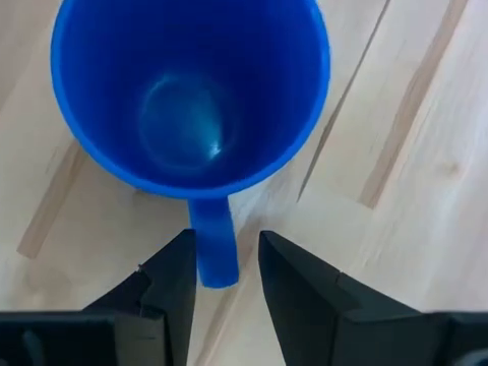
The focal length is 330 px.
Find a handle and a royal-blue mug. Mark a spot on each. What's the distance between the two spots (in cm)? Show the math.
Handle: at (210, 218), depth: about 11.3 cm
Royal-blue mug: at (190, 77), depth: about 18.3 cm
Difference across the image: about 7.2 cm
Depth difference = 18.3 - 11.3 = 7.0 cm
Straight-line distance = sqrt(difference across the image^2 + depth difference^2) = sqrt(7.2^2 + 7.0^2) = 10.0 cm
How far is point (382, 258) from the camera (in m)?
0.19
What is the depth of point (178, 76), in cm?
18.3
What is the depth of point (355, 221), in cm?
19.4
